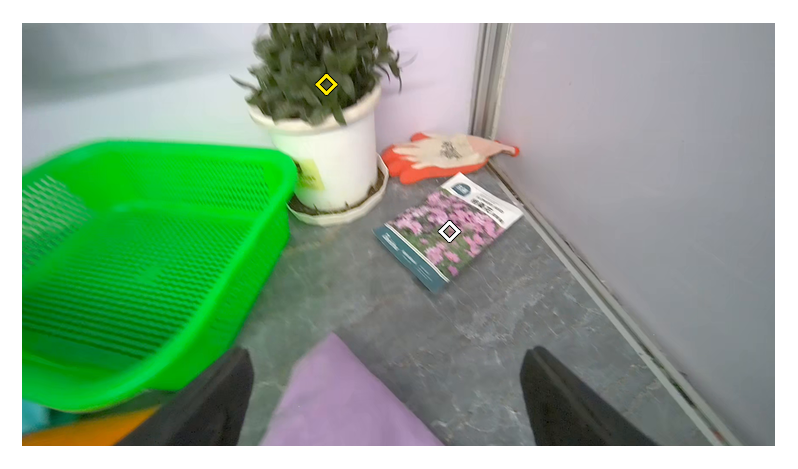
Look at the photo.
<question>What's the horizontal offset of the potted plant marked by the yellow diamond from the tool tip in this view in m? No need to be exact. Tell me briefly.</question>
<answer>From here, 0.06 m to the left.</answer>
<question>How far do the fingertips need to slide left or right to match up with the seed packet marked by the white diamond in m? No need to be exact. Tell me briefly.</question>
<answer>Just about 0.08 m to the right.</answer>
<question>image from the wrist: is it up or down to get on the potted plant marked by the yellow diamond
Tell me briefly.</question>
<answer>In the picture, up.</answer>
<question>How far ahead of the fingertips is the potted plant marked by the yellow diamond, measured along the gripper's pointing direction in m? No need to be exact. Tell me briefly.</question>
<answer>About 0.25 m, forward only.</answer>
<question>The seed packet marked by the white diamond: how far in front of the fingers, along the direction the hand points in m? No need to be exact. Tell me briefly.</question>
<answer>0.25 m in the pointing direction.</answer>
